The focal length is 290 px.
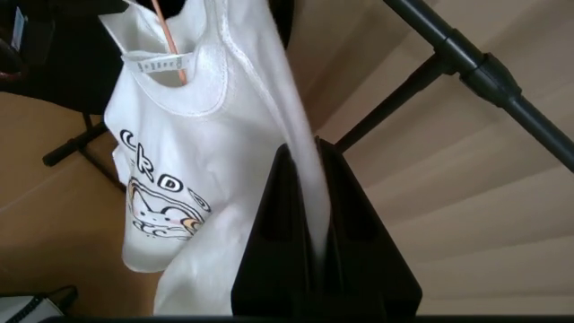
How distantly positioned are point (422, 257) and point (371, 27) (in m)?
0.79

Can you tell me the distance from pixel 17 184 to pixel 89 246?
34.0 cm

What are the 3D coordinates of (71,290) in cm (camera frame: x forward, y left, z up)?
(82.8, 61.9, -36.7)

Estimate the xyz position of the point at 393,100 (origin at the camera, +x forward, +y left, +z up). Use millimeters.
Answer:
(344, -129, 76)

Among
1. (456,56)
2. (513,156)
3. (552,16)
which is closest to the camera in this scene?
(456,56)

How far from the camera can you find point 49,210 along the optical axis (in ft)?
3.40

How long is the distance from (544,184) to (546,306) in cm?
45.4

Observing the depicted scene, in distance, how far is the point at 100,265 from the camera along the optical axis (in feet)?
3.38

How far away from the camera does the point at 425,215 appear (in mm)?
863

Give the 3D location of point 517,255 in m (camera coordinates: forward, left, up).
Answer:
(0.756, -0.616, -0.243)

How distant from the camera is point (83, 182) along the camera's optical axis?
1112 mm

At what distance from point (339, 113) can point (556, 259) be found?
0.64 metres

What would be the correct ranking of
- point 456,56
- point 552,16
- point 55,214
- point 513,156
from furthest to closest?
point 55,214 → point 513,156 → point 552,16 → point 456,56

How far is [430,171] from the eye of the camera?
750 mm

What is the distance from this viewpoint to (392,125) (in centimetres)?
72.2

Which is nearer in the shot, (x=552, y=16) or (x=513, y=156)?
(x=552, y=16)

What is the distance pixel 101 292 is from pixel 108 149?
54.9 centimetres

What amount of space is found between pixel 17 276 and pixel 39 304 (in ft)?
0.87

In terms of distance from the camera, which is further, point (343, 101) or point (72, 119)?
point (72, 119)

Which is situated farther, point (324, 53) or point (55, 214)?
point (55, 214)

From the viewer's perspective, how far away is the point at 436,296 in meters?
1.11

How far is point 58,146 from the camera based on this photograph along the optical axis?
1129mm

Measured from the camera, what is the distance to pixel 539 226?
66.6 cm
